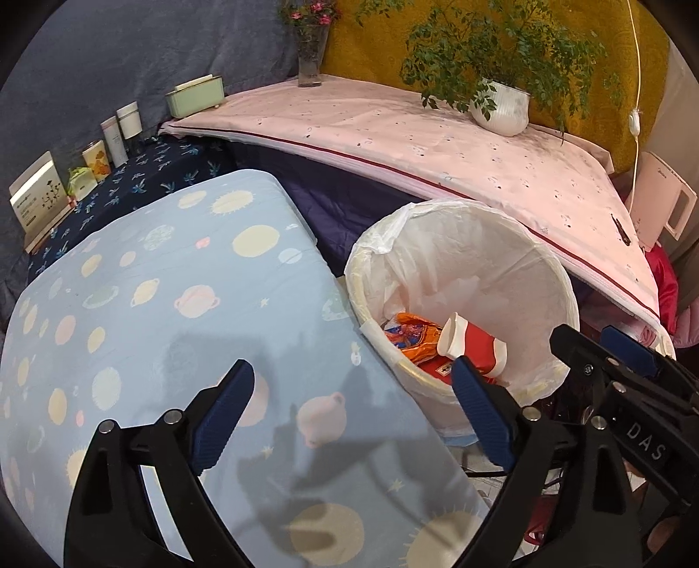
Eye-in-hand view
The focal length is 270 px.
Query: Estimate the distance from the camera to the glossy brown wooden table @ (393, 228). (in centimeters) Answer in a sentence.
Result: I don't see a glossy brown wooden table.
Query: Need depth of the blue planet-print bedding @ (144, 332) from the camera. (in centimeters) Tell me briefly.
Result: 20.6cm or so.
